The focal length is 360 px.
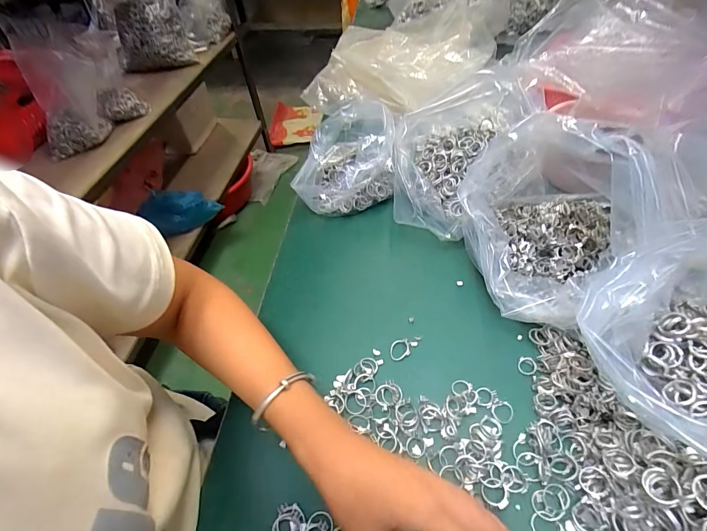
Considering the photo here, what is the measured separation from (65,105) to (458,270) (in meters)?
1.015

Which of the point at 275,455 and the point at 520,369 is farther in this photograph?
the point at 520,369

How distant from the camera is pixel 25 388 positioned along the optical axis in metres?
0.165

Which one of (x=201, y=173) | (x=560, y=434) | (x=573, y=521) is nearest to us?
(x=573, y=521)

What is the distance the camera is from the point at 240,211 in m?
1.614

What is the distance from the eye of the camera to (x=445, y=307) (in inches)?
17.74

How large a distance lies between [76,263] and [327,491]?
0.662ft

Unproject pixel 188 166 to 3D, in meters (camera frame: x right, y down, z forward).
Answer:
(-0.719, -0.429, 1.571)

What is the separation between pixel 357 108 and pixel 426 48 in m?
0.441

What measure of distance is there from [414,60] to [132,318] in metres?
0.761

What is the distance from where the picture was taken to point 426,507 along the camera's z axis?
8.50 inches

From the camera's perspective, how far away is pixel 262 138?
1.769 meters

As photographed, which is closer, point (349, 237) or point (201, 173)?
point (349, 237)

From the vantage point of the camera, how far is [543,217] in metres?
0.402

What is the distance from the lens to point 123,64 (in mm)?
1165

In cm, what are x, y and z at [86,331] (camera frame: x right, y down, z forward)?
(-16.1, 4.0, 21.7)

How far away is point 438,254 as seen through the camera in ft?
1.553

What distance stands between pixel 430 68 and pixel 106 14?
4.406 feet

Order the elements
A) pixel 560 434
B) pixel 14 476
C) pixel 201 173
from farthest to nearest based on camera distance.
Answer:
pixel 201 173
pixel 560 434
pixel 14 476

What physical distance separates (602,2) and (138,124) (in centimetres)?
108.0

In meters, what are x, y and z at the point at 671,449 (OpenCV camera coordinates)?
(0.238, 0.138, 0.271)

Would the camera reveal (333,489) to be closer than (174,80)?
Yes

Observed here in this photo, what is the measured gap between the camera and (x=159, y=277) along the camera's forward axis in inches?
10.45
